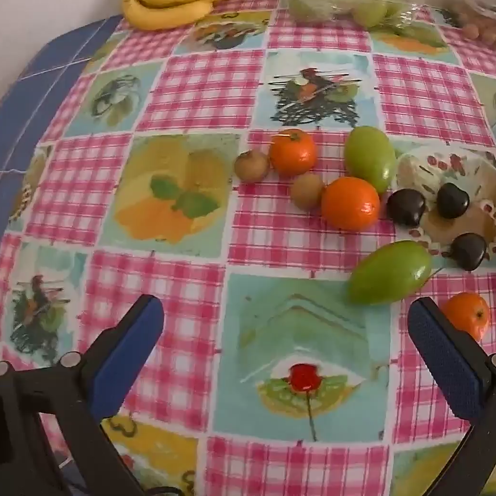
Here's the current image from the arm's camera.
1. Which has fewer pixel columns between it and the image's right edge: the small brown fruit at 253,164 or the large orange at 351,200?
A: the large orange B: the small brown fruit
A
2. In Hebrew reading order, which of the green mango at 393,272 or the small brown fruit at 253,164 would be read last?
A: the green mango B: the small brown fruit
B
